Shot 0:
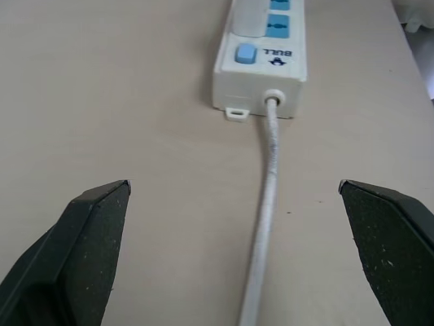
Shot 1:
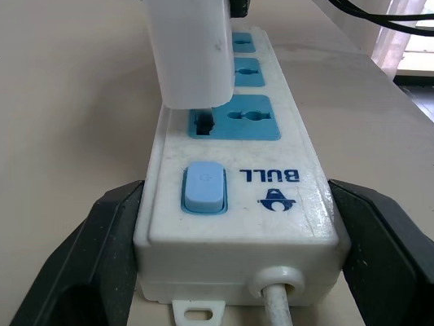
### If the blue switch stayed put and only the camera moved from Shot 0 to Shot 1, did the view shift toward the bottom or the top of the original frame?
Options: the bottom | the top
the top

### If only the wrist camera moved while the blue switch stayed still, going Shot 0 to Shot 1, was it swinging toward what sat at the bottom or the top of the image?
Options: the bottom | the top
the top

